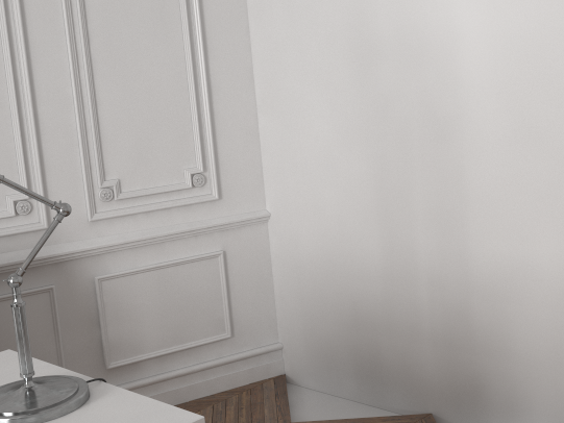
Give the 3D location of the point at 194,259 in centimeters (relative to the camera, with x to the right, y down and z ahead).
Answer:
(-39, 22, 420)

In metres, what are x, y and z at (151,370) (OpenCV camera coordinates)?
(-0.57, 0.70, 4.18)

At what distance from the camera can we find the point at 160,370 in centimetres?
419

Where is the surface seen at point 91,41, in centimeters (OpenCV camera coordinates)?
(-79, -71, 388)

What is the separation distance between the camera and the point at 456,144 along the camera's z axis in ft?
11.4

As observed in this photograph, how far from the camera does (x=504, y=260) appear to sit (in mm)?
3405

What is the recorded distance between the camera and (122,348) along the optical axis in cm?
409

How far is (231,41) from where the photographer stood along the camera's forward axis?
4161 mm

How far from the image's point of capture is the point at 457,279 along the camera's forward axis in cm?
359

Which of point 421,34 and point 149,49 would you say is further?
point 149,49

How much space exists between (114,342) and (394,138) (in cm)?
150

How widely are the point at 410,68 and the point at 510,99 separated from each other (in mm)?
471

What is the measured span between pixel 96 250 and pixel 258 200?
0.78m

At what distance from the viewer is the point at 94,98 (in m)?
3.91

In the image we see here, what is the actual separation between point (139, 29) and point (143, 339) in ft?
4.41

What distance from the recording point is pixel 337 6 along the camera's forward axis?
3774 millimetres

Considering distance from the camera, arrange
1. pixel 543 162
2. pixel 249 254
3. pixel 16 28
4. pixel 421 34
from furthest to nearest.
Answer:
pixel 249 254
pixel 16 28
pixel 421 34
pixel 543 162

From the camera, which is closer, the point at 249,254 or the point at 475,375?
the point at 475,375

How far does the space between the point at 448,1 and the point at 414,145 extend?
1.92 ft

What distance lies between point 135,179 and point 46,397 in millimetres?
1894

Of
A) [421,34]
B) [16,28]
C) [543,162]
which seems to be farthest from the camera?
[16,28]

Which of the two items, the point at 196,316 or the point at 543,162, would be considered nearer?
the point at 543,162

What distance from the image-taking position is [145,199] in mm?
4066
